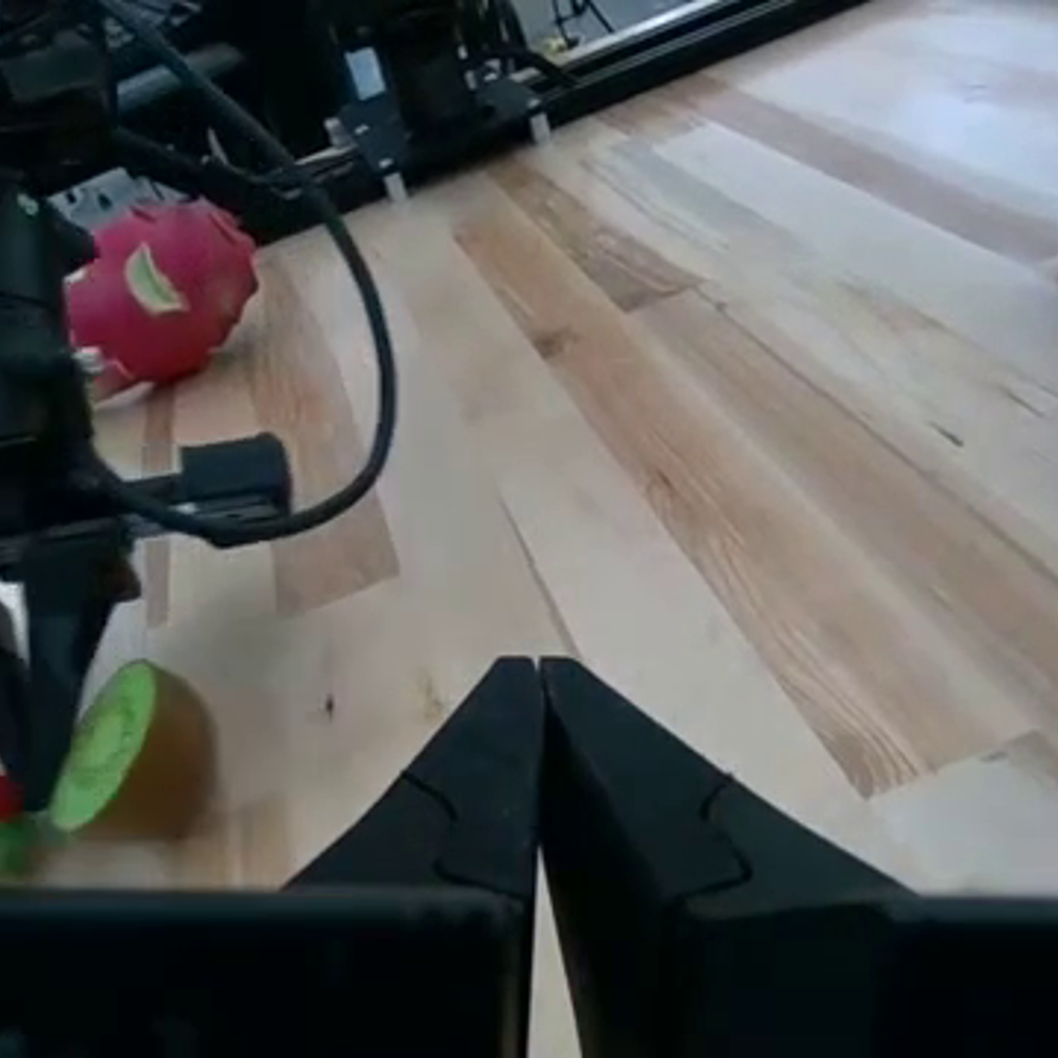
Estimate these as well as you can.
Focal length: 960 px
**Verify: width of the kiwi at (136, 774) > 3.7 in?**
nope

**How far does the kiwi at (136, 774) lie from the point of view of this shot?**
roughly 10 in

